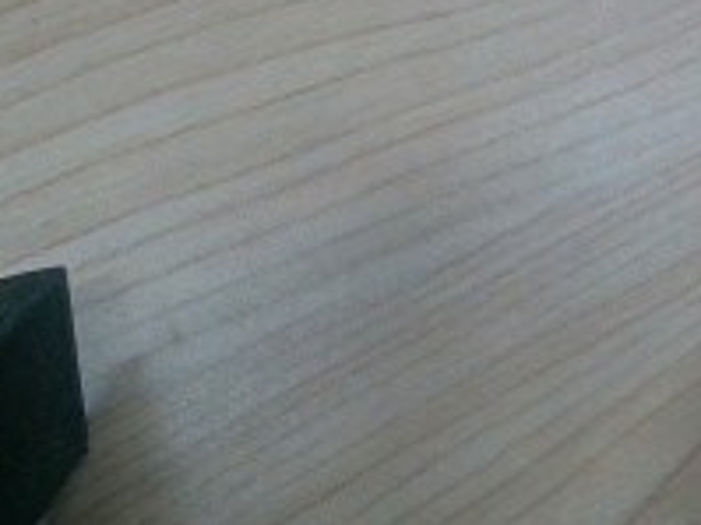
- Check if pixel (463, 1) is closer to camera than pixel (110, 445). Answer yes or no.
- No
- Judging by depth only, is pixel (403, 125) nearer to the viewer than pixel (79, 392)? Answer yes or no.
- No
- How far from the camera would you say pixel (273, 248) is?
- 107 mm
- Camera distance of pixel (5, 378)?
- 73 mm
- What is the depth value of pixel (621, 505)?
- 91 mm
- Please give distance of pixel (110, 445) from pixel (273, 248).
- 33 mm
